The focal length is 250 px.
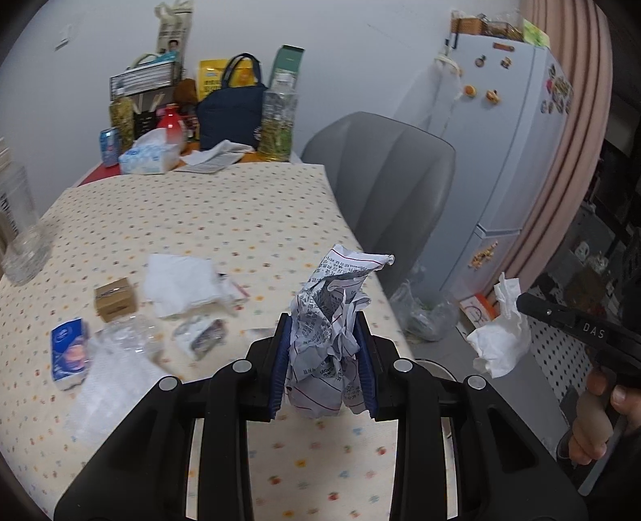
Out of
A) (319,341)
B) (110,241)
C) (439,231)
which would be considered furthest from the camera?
(439,231)

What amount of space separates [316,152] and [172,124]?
445mm

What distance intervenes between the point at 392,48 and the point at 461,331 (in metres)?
1.472

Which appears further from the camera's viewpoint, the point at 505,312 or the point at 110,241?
the point at 110,241

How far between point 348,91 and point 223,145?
0.645 m

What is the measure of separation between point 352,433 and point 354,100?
113.0 cm

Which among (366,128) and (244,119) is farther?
(366,128)

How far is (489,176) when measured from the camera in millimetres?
798

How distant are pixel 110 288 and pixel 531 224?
1.572 m

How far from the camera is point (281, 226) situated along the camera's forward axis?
0.377m

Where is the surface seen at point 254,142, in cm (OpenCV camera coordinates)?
(-18.1, -32.3, 61.6)

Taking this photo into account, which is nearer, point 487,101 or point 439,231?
point 487,101

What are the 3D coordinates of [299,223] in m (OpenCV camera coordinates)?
(-0.034, -0.059, 0.392)

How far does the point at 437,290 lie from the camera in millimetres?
1174

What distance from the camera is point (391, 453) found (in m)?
0.158

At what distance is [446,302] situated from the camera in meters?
0.987

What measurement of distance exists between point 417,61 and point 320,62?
0.478m

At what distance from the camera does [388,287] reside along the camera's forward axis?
2.065 feet

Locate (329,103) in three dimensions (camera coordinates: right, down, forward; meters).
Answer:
(0.039, -0.662, 0.902)

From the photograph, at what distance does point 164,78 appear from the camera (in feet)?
1.774

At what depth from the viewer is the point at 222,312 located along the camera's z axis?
0.243m

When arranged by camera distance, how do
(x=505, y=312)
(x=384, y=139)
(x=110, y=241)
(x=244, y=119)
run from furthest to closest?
1. (x=384, y=139)
2. (x=244, y=119)
3. (x=110, y=241)
4. (x=505, y=312)

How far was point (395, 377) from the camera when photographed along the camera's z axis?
0.071m
